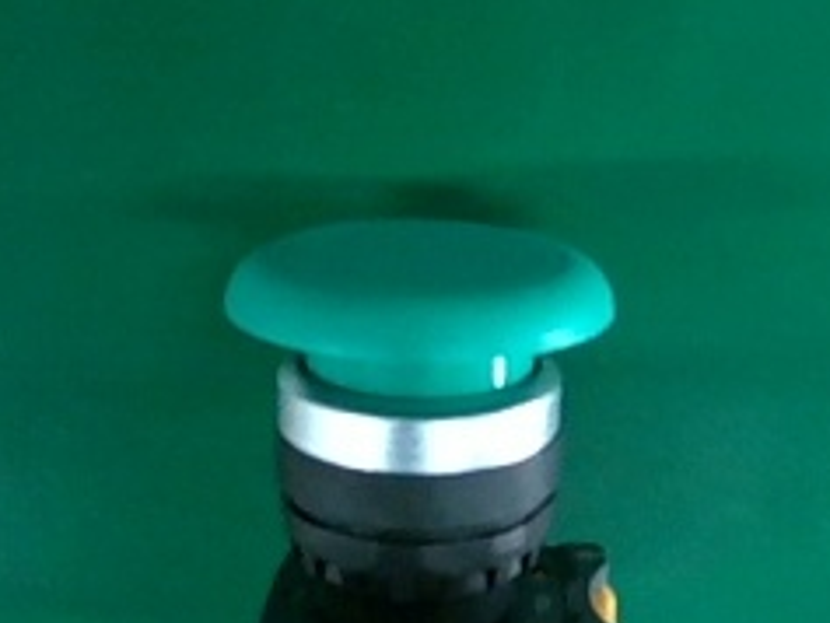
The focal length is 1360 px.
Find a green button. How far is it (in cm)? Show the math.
Location: (400, 309)
Endpoints: (229, 309), (611, 309)
Size in the image = 611 - 229 = 382 px
Actual size ≈ 3.9 cm
Depth = focal length · actual size / size in the image = 1360 · 3.9 / 382 = 13.9 cm
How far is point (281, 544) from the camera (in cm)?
18.3
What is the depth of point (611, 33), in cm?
14.8
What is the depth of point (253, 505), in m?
0.18
